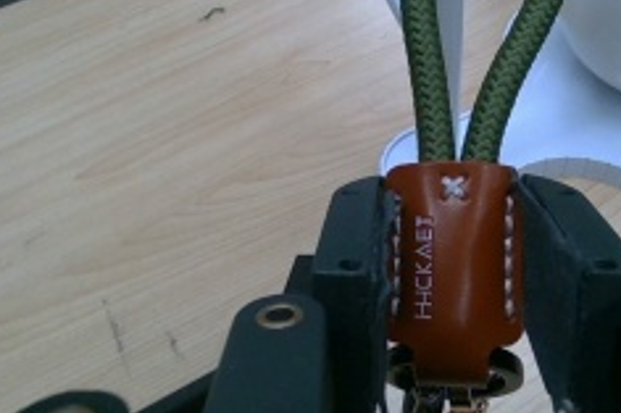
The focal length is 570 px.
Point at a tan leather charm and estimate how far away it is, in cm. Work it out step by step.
Position in the image: (459, 230)
Opposite edges: (454, 164), (458, 385)
Size in pixels = sqrt((458 - 454)^2 + (385 - 164)^2) = 221 px
Actual size ≈ 3.5 cm
Distance = focal length * actual size / size in pixels = 570 * 3.5 / 221 = 9.0 cm
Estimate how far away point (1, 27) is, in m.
0.382
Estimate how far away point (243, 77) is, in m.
0.345
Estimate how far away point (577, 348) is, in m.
0.077
